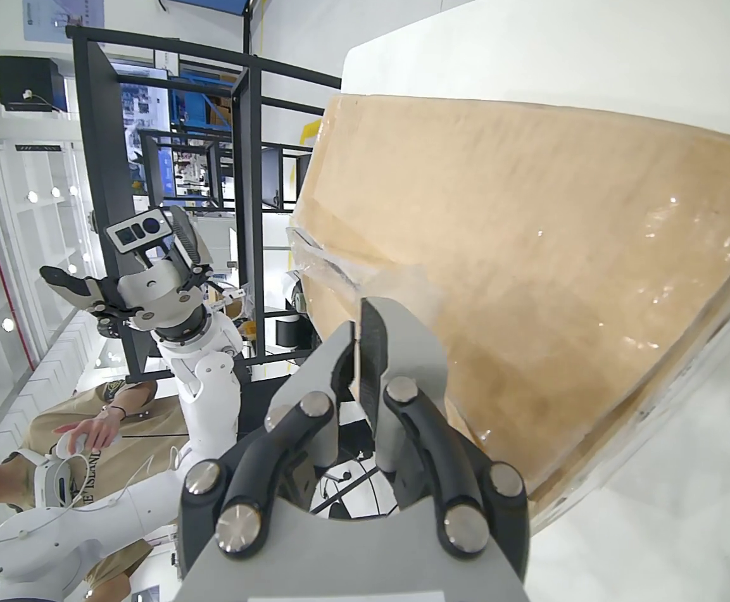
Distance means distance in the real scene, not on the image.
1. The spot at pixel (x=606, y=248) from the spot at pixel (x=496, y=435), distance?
A string stretched from the spot at pixel (x=606, y=248) to the spot at pixel (x=496, y=435) would measure 0.081 meters.
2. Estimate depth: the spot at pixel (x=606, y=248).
By my estimate, the spot at pixel (x=606, y=248) is 0.097 meters from the camera.
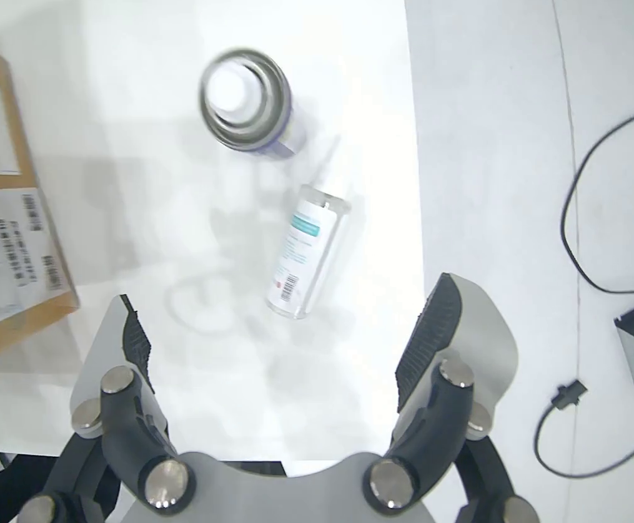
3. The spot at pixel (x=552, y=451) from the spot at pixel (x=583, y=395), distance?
A string stretched from the spot at pixel (x=552, y=451) to the spot at pixel (x=583, y=395) would measure 0.194 meters.
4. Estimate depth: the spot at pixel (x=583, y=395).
By my estimate, the spot at pixel (x=583, y=395) is 0.827 meters from the camera.
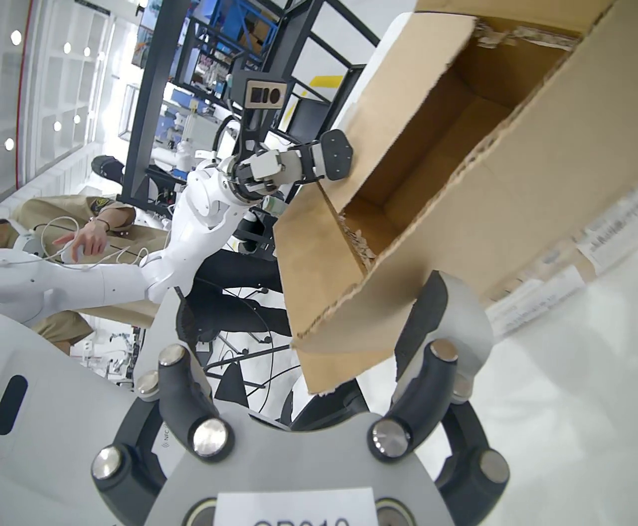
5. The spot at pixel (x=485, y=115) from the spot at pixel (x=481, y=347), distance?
A string stretched from the spot at pixel (x=485, y=115) to the spot at pixel (x=481, y=347) would measure 0.391 meters.
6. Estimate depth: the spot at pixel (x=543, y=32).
By my estimate, the spot at pixel (x=543, y=32) is 0.141 meters from the camera.
